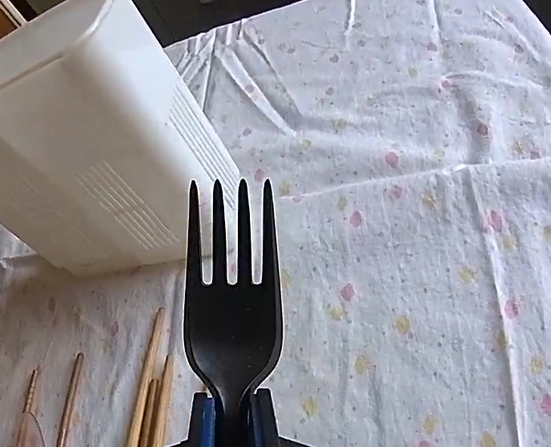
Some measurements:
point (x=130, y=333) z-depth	28 centimetres
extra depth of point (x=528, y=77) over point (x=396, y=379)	8 centimetres
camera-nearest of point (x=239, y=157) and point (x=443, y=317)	point (x=443, y=317)
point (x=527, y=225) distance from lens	24 centimetres
